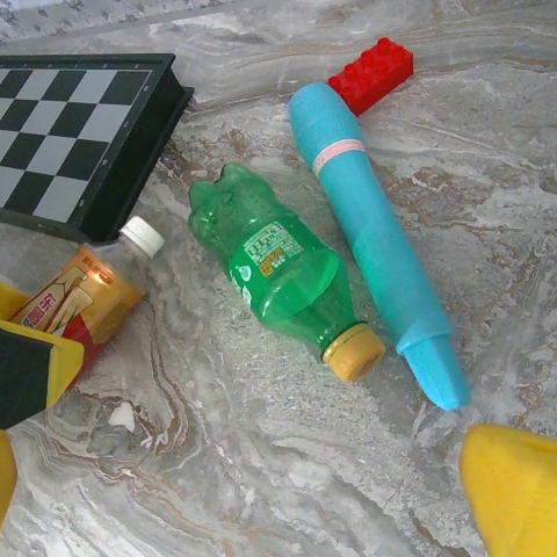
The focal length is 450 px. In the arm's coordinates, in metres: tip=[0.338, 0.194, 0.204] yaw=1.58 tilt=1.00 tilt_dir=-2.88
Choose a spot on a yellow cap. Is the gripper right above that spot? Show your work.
Yellow cap: pixel (354, 353)
Where the gripper would land: (359, 498)
Offset right in the picture ≈ 0.014 m
Offset up in the picture ≈ 0.065 m
Picture right, in the arm's axes = (cos(yaw), sin(yaw)) = (cos(1.58), sin(1.58)) = (-0.009, 1.000)
Picture up, in the arm's axes = (-sin(yaw), cos(yaw)) = (-1.000, -0.009)
Move = offset right · picture right + offset up · picture up = 0.014 · (-0.009, 1.000) + 0.065 · (-1.000, -0.009) = (-0.065, 0.013) m
New position = tip + move = (0.338, 0.194) + (-0.065, 0.013) = (0.273, 0.207) m
Distance to move = √((-0.065)² + 0.013²) = 0.066 m
Lined up (within 0.02 m)? 0.066 ≥ 0.02, so no
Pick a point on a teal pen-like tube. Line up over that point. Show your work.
Teal pen-like tube: pixel (371, 232)
Where the gripper would land: (359, 498)
Offset right in the picture ≈ 0.033 m
Offset up in the picture ≈ 0.141 m
Picture right, in the arm's axes = (cos(yaw), sin(yaw)) = (cos(1.58), sin(1.58)) = (-0.009, 1.000)
Picture up, in the arm's axes = (-sin(yaw), cos(yaw)) = (-1.000, -0.009)
Move = offset right · picture right + offset up · picture up = 0.033 · (-0.009, 1.000) + 0.141 · (-1.000, -0.009) = (-0.141, 0.032) m
New position = tip + move = (0.338, 0.194) + (-0.141, 0.032) = (0.197, 0.226) m
Distance to move = √((-0.141)² + 0.032²) = 0.145 m
Lined up already (within 0.02 m)? 0.145 ≥ 0.02, so no
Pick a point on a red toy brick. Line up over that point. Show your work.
Red toy brick: pixel (371, 72)
Where the gripper would land: (359, 498)
Offset right in the picture ≈ 0.056 m
Offset up in the picture ≈ 0.286 m
Picture right, in the arm's axes = (cos(yaw), sin(yaw)) = (cos(1.58), sin(1.58)) = (-0.009, 1.000)
Picture up, in the arm's axes = (-sin(yaw), cos(yaw)) = (-1.000, -0.009)
Move = offset right · picture right + offset up · picture up = 0.056 · (-0.009, 1.000) + 0.286 · (-1.000, -0.009) = (-0.287, 0.053) m
New position = tip + move = (0.338, 0.194) + (-0.287, 0.053) = (0.051, 0.247) m
Distance to move = √((-0.287)² + 0.053²) = 0.292 m
Lined up already (within 0.02 m)? 0.292 ≥ 0.02, so no
